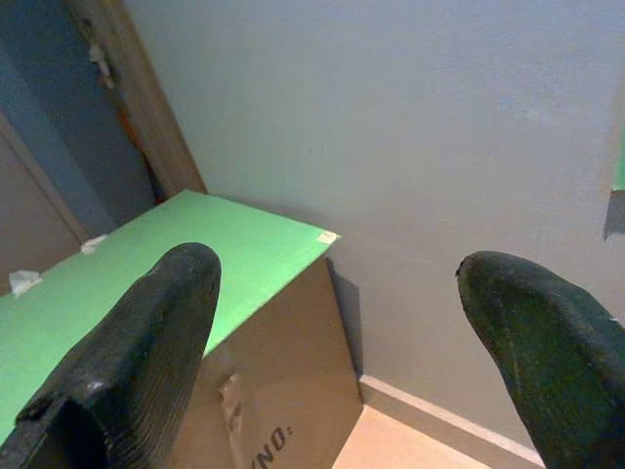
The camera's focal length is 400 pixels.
[INFO] the point at column 406, row 208 camera distance (inches): 20.9
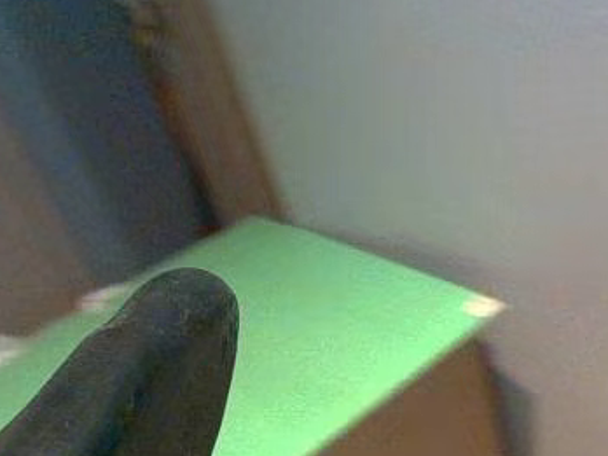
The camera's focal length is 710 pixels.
[INFO] the point at column 544, row 149 camera distance (inches): 21.0
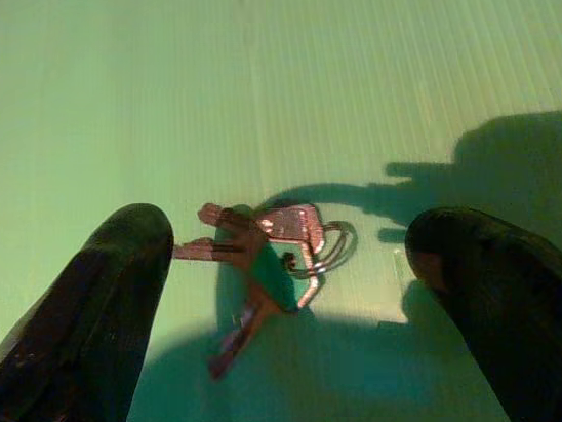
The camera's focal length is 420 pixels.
[INFO] the point at column 399, row 363 camera distance (inches): 4.1
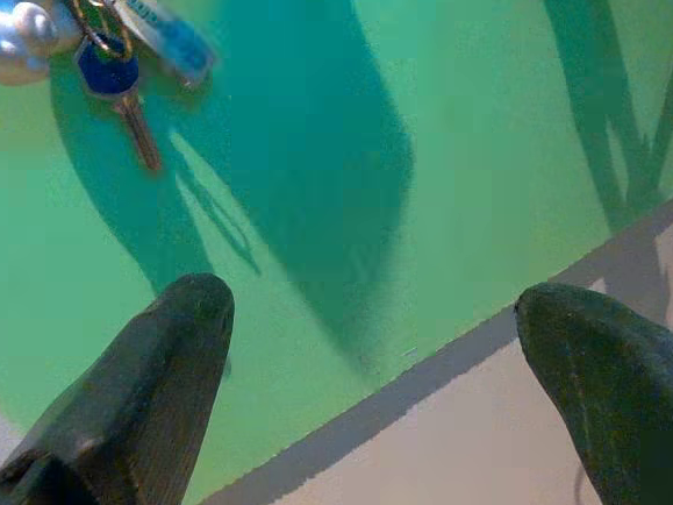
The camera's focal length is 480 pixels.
[INFO] the point at column 172, row 419 camera distance (inches): 2.8
